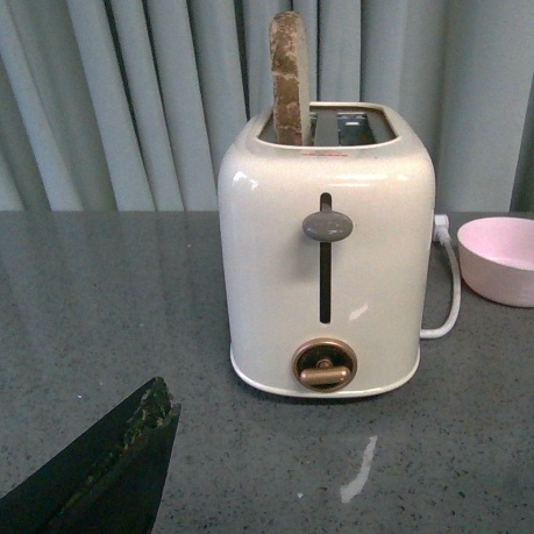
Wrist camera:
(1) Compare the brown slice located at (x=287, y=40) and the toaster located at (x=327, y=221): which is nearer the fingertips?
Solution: the toaster
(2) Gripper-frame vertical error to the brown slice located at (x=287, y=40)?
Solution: up by 5.9 cm
